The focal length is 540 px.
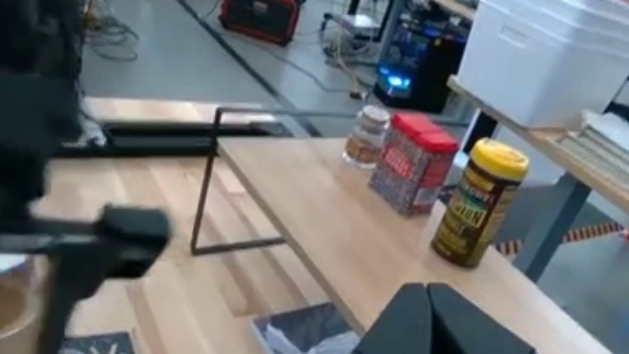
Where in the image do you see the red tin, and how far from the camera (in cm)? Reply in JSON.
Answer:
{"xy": [416, 161], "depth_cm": 49.9}

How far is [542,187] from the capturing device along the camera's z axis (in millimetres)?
2840

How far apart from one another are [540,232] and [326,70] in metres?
2.402

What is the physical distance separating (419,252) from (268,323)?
0.583ft

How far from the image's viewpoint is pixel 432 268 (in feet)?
1.492

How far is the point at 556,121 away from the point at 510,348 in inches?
52.26

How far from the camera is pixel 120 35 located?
317.7 cm

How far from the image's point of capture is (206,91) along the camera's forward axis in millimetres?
2871

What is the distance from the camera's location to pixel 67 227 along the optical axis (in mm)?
288

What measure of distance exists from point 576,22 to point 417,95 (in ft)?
7.906

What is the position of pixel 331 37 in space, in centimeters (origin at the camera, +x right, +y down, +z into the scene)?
(14.5, -104.6, 417.0)

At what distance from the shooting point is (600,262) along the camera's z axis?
7.601 feet

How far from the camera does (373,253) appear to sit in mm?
452

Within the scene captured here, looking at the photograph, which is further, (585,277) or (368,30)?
(368,30)

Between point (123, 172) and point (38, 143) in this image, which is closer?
point (38, 143)

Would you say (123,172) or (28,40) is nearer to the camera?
(28,40)

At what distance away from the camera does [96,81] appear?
260.3cm

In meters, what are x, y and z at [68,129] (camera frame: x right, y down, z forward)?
(-0.110, -0.021, 0.263)
